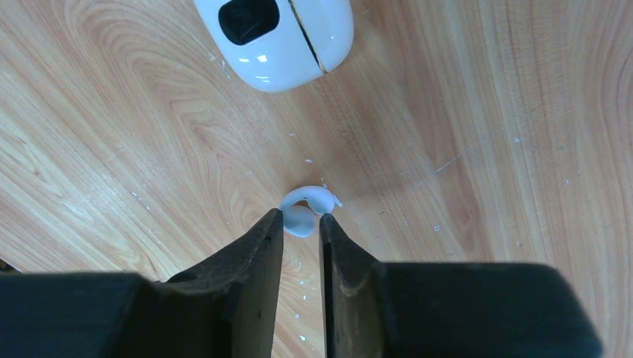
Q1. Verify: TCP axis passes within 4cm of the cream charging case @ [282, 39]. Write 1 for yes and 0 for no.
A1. 0

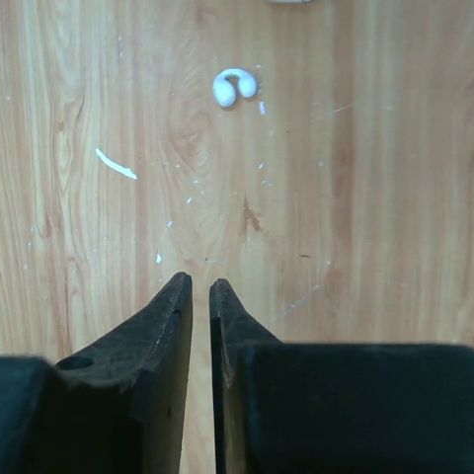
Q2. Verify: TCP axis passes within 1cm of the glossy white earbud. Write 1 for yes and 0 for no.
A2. 0

